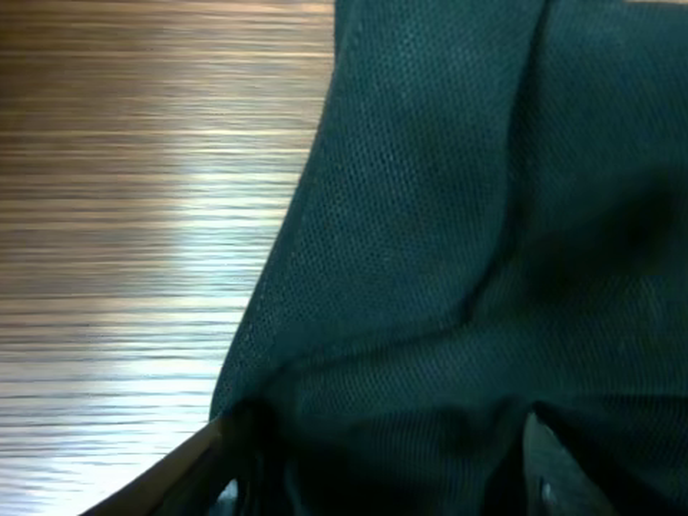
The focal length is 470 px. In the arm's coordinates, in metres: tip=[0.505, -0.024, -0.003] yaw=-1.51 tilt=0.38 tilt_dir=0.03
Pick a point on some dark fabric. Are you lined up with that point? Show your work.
Dark fabric: at (562, 245)
Where the gripper would land: (388, 424)
Error right in the picture: about 0.035 m
Error up in the picture: about 0.036 m
Picture right, in the arm's axes = (cos(yaw), sin(yaw)) = (cos(-1.51), sin(-1.51)) = (0.061, -0.998)
Picture up, in the arm's axes = (-sin(yaw), cos(yaw)) = (0.998, 0.061)
Move = error right * picture right + error up * picture up = 0.035 * (0.061, -0.998) + 0.036 * (0.998, 0.061) = (0.038, -0.033) m
Target = tip + move = (0.505, -0.024) + (0.038, -0.033) = (0.543, -0.057) m
Length of the move = sqrt(0.038^2 + (-0.033)^2) = 0.050 m
Lined up (within 0.02 m)? 0.050 >= 0.02, so no
